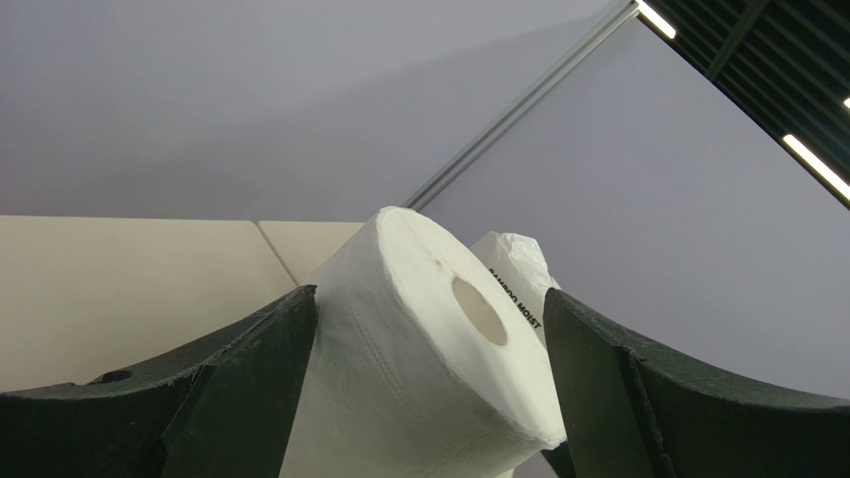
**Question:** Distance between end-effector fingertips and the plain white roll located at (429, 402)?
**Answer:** 39 millimetres.

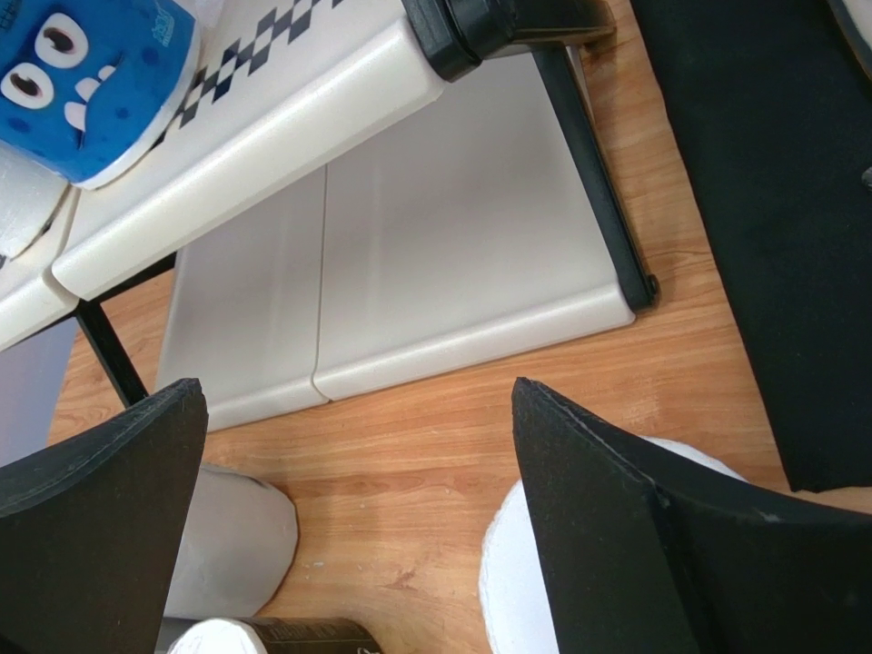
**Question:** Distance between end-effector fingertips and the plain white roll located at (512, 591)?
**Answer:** 129 millimetres.

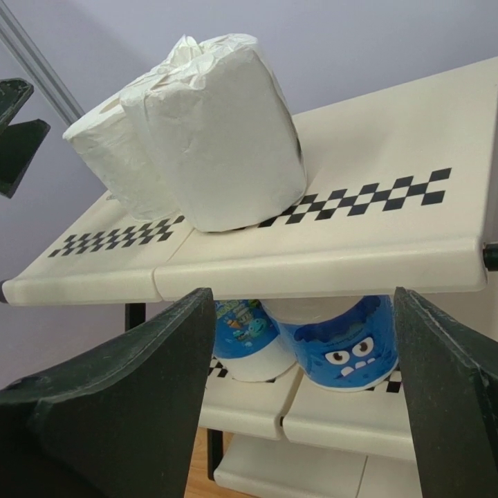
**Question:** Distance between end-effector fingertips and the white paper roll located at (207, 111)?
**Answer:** 169 millimetres.

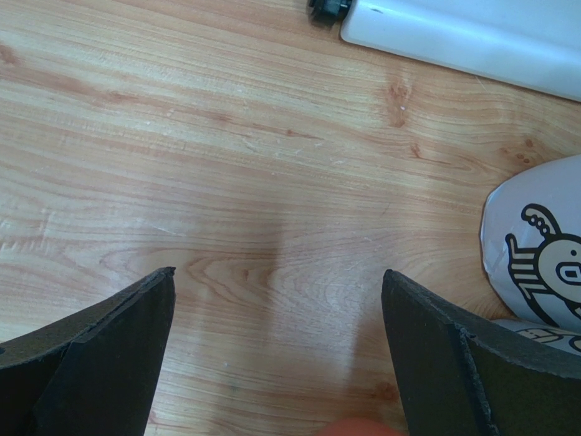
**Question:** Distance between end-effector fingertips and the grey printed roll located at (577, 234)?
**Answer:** 137 millimetres.

